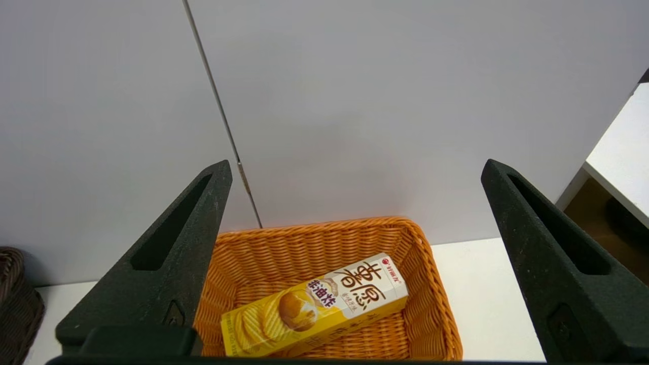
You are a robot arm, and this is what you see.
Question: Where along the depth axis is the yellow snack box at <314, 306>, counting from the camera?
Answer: approx. 37.8 cm

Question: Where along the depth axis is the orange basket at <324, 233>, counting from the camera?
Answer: approx. 44.2 cm

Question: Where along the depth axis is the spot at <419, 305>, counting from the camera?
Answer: approx. 39.7 cm

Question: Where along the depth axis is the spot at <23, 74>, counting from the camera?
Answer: approx. 26.9 cm

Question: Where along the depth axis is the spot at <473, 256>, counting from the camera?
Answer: approx. 50.5 cm

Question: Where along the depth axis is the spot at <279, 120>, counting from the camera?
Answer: approx. 32.7 cm

